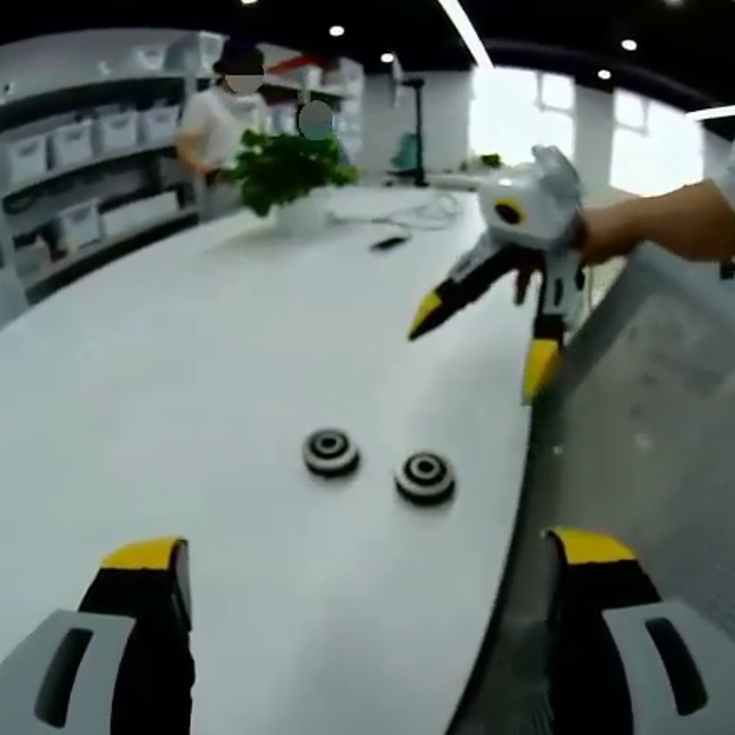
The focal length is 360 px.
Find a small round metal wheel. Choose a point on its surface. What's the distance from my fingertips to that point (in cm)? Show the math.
Where the fingertips would meet: pixel (371, 543), depth ≈ 11.6 cm
Small round metal wheel: pixel (426, 475), depth ≈ 23.8 cm
Forward = object depth - fingertip depth = 23.8 - 11.6 = 12.2 cm
Right of the fingertips ≈ 4.2 cm
Down from the fingertips ≈ 1.0 cm
Distance = sqrt(forward^2 + right^2 + down^2) = sqrt(12.2^2 + 4.2^2 + 1.0^2) = 12.9 cm
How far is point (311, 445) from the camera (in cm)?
26.4
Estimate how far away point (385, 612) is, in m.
0.176
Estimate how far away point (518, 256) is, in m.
0.281
